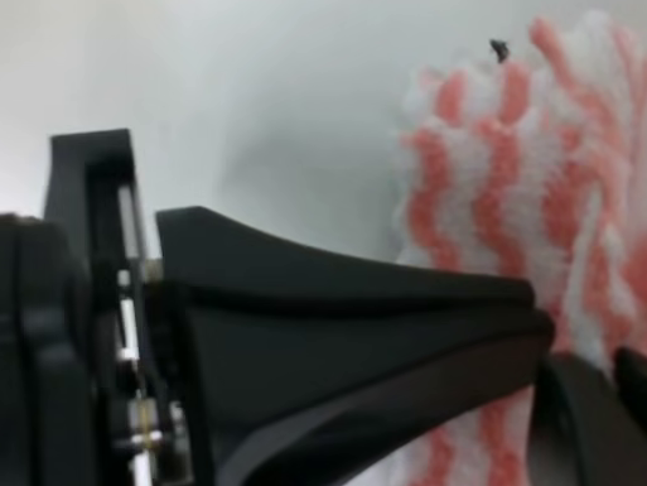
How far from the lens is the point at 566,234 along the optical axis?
136mm

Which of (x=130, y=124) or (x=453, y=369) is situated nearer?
(x=453, y=369)

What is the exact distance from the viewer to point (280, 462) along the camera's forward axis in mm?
127

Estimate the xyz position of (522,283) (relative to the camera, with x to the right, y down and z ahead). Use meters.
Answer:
(0.035, 0.007, 0.137)

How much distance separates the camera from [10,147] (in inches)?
8.85

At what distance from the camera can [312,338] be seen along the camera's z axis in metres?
0.121

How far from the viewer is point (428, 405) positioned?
0.132 meters

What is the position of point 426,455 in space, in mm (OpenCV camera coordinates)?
(20, 42, 152)

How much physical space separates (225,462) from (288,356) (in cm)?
1.9

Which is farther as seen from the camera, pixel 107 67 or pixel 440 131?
pixel 107 67

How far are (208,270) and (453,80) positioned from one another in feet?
0.224

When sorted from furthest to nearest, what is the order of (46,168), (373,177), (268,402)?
1. (46,168)
2. (373,177)
3. (268,402)

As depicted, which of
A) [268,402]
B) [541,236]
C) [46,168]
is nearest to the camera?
[268,402]

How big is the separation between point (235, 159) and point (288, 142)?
16 millimetres

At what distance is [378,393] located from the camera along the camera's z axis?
0.121 metres

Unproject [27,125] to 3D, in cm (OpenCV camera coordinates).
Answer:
(-8.6, -3.4, 22.2)

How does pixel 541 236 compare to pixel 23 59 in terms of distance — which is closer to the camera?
pixel 541 236

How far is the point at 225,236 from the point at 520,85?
0.062m

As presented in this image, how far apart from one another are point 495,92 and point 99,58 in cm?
11.5

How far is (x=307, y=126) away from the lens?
0.185m

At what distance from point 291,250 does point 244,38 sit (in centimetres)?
8.0

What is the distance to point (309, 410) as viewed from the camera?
0.112 m

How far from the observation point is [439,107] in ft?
0.518
